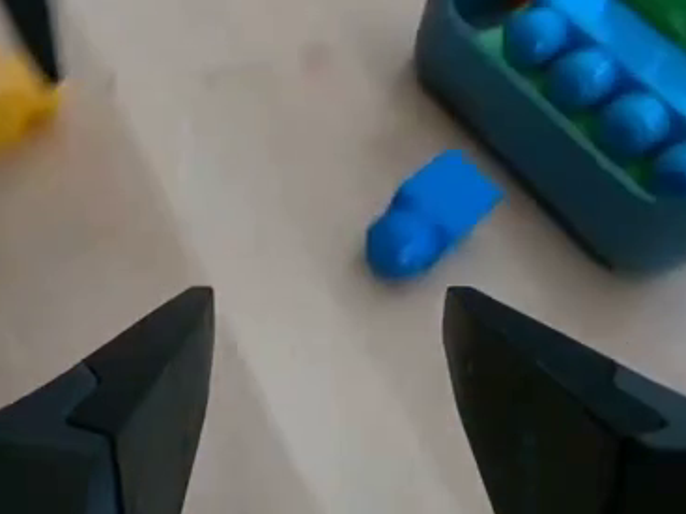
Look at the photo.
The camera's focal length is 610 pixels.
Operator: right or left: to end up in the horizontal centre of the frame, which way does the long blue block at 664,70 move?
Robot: Left
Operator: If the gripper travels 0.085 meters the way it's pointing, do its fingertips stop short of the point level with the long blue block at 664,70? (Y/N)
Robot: Y
